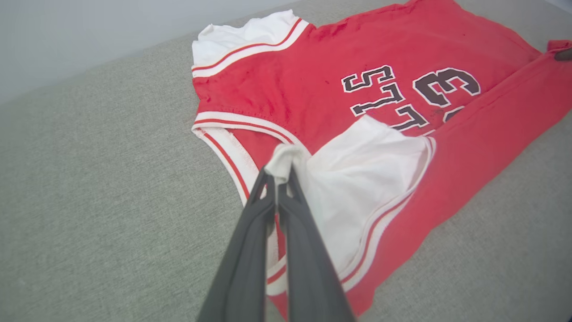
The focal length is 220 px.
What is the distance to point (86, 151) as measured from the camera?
20.7 centimetres

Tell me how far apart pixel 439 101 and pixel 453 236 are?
5.41 inches

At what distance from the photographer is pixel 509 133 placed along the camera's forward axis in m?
0.213

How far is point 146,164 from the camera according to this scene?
0.649 feet

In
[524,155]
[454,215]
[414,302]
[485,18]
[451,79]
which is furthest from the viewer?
[485,18]

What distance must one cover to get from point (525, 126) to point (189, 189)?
34.0 cm

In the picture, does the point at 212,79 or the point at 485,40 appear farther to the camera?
the point at 485,40

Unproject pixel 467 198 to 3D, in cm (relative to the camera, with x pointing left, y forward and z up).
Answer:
(-15.7, 18.6, -4.0)

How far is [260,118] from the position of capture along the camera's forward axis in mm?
212

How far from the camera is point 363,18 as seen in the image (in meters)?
0.311

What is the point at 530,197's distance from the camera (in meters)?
0.191

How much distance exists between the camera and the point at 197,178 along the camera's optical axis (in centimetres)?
18.9

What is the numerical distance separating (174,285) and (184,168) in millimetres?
92

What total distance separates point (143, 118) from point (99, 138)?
1.82 inches

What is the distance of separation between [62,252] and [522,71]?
1.620 feet

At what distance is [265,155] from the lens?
0.195 meters

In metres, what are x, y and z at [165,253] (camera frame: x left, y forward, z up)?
(0.090, 0.160, -0.075)

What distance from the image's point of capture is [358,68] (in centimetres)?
25.3

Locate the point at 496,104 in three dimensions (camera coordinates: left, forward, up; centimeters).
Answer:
(-22.2, 22.4, 5.0)

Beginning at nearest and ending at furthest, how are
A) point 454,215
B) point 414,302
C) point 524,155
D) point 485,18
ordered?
point 414,302 → point 454,215 → point 524,155 → point 485,18

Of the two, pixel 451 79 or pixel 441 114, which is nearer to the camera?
pixel 441 114

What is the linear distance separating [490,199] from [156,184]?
292mm

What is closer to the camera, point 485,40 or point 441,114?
point 441,114
